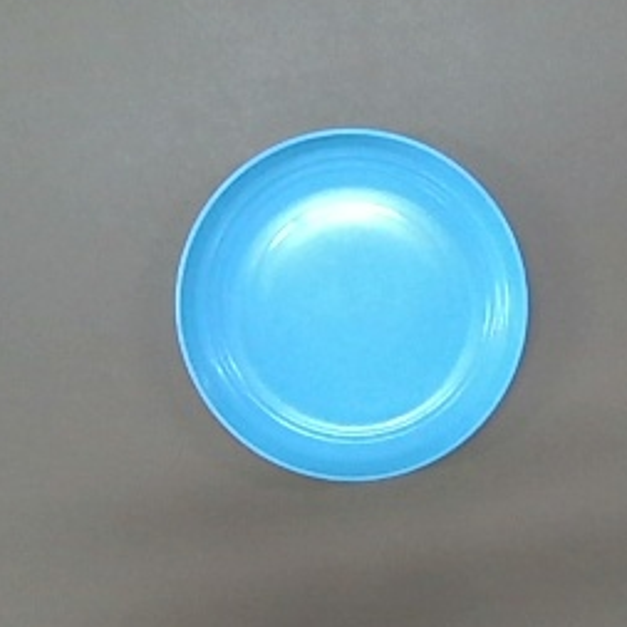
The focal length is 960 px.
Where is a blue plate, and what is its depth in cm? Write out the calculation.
Position in the image: (353, 278)
Edges: (177, 304), (526, 304)
Size in pixels = 526 - 177 = 349 px
Physical size ≈ 19.6 cm
Depth = focal length * physical size / size in pixels = 960 * 19.6 / 349 = 53.9 cm
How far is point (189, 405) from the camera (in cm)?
57.2
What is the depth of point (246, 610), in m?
0.595
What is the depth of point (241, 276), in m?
0.551
